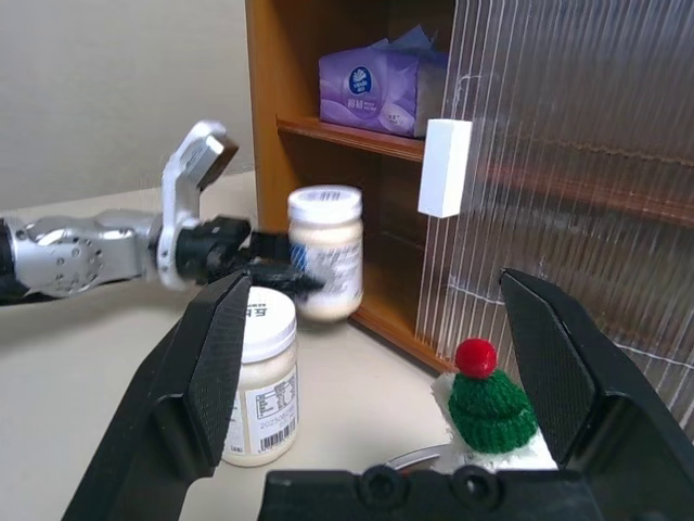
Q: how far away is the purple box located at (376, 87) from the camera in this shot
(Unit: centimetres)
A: Estimated at 32.7 centimetres.
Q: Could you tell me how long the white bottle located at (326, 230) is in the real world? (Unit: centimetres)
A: About 10.6 centimetres, I think.
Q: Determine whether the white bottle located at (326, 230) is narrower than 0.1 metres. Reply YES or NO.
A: YES
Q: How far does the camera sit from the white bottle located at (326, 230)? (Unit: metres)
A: It's roughly 0.313 metres from the lens.
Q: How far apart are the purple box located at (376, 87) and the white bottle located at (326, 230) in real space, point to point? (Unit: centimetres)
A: They're about 11.8 centimetres apart.
